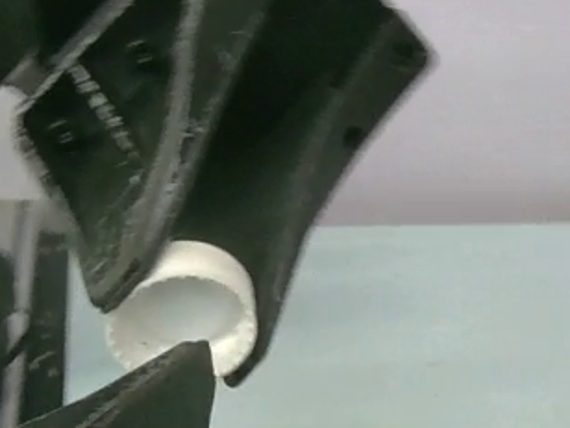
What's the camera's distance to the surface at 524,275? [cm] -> 78.9cm
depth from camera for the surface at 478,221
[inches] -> 36.8in
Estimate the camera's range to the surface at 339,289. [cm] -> 73.7cm
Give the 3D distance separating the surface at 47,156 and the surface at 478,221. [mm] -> 802mm
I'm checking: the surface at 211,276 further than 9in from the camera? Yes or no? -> No
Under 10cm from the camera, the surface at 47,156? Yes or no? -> No
